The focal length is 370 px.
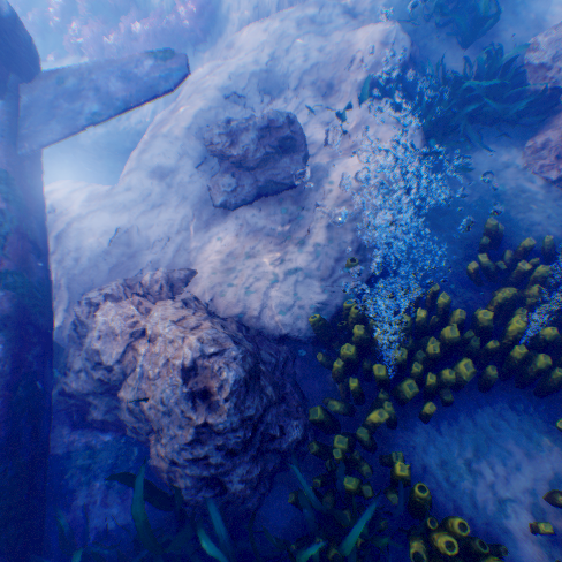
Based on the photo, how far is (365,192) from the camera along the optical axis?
471cm

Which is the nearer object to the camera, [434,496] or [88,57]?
[434,496]

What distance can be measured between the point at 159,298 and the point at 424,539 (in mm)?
3643

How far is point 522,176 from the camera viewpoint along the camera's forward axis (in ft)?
17.9

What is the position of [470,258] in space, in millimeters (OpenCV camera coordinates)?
(2474, -277, 4853)

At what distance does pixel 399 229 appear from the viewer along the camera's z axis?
17.4ft

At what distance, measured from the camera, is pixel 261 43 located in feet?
26.2

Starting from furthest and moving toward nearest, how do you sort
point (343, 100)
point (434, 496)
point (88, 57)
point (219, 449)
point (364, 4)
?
point (88, 57) → point (364, 4) → point (343, 100) → point (434, 496) → point (219, 449)

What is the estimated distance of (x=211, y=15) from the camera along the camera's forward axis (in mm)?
10815

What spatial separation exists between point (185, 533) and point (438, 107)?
22.5 ft

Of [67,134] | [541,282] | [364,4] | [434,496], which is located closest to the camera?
[434,496]

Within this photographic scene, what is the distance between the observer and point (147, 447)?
419 cm

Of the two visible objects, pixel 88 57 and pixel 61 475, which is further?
pixel 88 57

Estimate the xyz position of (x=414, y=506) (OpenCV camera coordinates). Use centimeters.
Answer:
(116, 197, 311)

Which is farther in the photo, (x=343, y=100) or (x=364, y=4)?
(x=364, y=4)

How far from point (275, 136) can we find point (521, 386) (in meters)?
4.31

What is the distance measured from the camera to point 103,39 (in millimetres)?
12336

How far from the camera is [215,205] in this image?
521 centimetres

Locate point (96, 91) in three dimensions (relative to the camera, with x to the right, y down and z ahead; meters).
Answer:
(-2.64, -2.68, 5.41)

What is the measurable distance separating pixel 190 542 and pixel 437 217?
16.7ft

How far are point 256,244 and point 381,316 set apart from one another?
185 centimetres

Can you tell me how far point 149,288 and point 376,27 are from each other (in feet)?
21.2

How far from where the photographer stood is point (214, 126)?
5.10 metres
